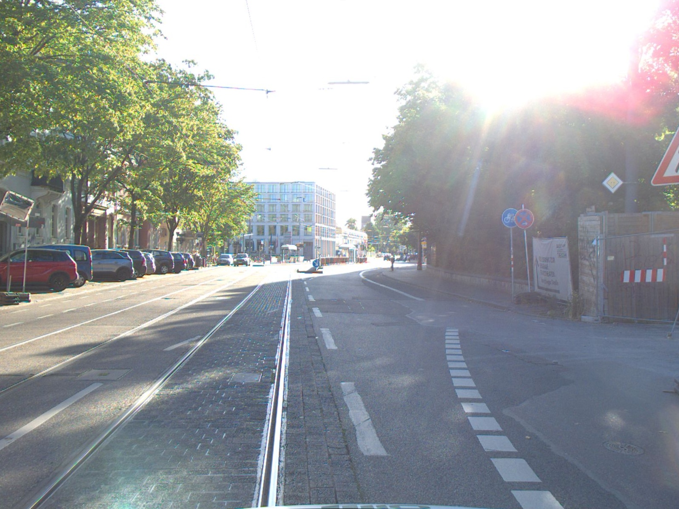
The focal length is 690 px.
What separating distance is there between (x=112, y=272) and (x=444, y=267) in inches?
897

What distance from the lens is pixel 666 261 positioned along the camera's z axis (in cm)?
1648

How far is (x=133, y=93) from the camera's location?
23.9 metres

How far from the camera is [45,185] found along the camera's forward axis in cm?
3979

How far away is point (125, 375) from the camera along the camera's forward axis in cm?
850

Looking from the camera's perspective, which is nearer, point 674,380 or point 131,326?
point 674,380

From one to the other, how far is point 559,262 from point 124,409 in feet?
50.8

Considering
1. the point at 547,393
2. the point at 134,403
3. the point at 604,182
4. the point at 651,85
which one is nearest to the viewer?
the point at 134,403

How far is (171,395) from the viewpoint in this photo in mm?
7364

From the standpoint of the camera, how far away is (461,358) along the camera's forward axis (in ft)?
33.4

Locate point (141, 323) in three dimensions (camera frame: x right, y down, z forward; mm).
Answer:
(-4298, 1431, 14880)

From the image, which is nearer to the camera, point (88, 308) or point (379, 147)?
point (88, 308)

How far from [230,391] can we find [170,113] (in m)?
28.4

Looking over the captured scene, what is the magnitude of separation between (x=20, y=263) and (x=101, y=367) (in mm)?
20119

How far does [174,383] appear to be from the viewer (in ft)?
26.4

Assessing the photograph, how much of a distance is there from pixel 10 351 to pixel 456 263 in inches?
1374

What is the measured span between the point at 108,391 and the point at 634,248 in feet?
43.6

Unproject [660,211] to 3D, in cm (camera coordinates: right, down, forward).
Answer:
(871, -111, 1861)

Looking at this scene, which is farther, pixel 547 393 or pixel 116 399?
pixel 547 393

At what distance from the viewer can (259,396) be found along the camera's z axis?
7313mm

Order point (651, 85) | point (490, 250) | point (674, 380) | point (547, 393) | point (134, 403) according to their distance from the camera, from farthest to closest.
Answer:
point (490, 250), point (651, 85), point (674, 380), point (547, 393), point (134, 403)

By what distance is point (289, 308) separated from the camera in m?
18.8

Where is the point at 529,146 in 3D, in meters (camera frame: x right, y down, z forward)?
(7.21, -3.90, 25.99)
